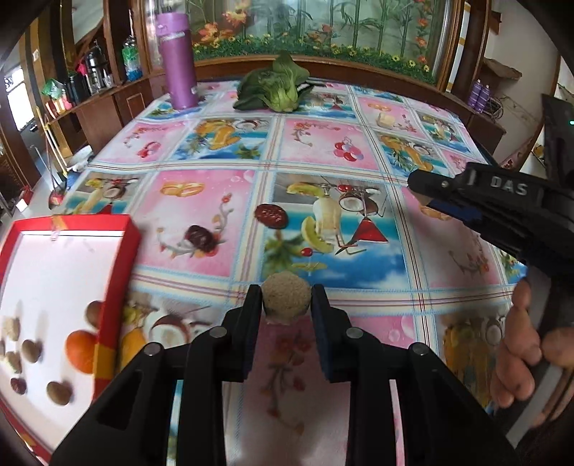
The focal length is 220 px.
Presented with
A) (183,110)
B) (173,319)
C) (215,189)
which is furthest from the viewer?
(183,110)

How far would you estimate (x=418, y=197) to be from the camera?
0.153 m

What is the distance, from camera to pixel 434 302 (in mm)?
150

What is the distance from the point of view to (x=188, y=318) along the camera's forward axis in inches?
5.50

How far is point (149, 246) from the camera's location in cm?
17.4

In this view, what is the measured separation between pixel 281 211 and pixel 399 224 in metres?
0.118

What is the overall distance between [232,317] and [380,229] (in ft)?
0.521

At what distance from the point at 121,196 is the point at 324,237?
0.239m

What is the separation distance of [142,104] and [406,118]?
1.412 meters

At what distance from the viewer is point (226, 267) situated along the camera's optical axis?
0.547ft

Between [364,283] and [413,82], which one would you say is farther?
[413,82]

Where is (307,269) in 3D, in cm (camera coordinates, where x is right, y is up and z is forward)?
(1.7, -2.6, 16.8)

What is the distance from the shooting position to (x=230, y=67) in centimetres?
89.6

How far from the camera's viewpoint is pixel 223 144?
0.268 metres

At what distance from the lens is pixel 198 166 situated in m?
0.239

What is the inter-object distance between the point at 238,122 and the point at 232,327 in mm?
319

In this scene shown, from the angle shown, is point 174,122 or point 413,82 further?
point 413,82

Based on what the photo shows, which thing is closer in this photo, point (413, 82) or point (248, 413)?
point (248, 413)

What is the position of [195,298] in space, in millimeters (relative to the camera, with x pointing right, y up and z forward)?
(-66, -46, 149)

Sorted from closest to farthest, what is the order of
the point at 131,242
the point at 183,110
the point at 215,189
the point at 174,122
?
the point at 131,242
the point at 215,189
the point at 174,122
the point at 183,110

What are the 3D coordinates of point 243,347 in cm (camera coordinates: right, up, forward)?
(-1.5, -4.1, 7.3)

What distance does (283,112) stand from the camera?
337 millimetres

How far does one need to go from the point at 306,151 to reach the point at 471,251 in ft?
0.772
